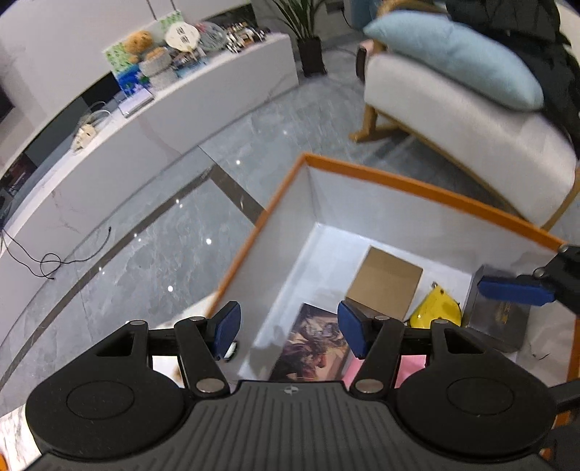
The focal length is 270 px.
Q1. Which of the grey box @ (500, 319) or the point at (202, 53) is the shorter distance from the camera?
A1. the grey box @ (500, 319)

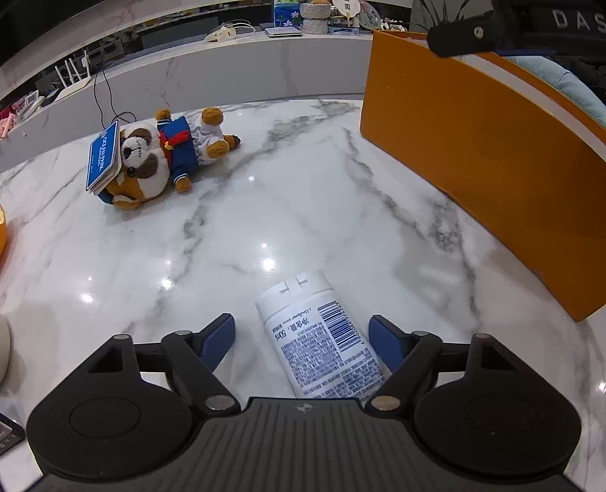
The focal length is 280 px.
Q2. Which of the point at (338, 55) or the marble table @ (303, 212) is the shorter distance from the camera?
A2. the marble table @ (303, 212)

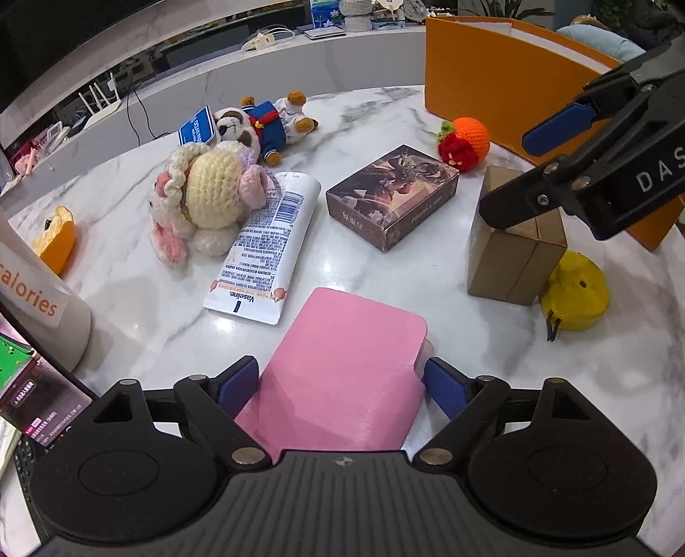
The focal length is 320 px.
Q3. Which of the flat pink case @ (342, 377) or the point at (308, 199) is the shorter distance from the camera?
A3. the flat pink case @ (342, 377)

